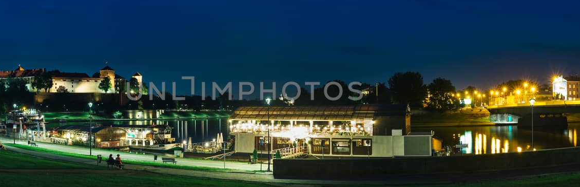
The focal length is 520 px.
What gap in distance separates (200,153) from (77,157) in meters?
13.1

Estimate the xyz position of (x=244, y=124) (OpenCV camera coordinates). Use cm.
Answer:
(-511, 348, 5759)

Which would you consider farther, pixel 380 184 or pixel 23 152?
pixel 23 152

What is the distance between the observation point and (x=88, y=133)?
237ft

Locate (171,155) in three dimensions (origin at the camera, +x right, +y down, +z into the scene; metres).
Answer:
(-12.36, 6.53, 53.15)

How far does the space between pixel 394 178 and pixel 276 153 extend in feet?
39.9

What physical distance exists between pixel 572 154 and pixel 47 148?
5071 centimetres

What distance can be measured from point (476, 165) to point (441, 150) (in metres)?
22.1

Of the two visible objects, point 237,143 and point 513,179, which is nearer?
point 513,179

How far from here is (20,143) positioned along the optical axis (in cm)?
6521

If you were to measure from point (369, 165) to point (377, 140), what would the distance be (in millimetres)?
14710

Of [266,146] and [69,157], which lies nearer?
[69,157]

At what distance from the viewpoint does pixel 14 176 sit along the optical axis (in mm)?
21661

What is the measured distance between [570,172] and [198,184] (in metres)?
23.8

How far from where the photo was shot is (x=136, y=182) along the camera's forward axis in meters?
24.0

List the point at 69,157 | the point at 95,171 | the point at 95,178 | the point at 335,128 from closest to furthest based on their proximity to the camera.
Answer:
the point at 95,178 < the point at 95,171 < the point at 69,157 < the point at 335,128

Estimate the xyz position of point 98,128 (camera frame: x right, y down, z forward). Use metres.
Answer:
(-27.49, 5.01, 72.27)

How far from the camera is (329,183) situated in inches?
1293

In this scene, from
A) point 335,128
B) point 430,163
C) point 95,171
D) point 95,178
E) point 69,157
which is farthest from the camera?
point 335,128

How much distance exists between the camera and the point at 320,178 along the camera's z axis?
35.5 metres

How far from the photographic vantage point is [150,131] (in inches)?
2973

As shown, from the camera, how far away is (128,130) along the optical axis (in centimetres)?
7418

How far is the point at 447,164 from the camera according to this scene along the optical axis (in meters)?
36.5
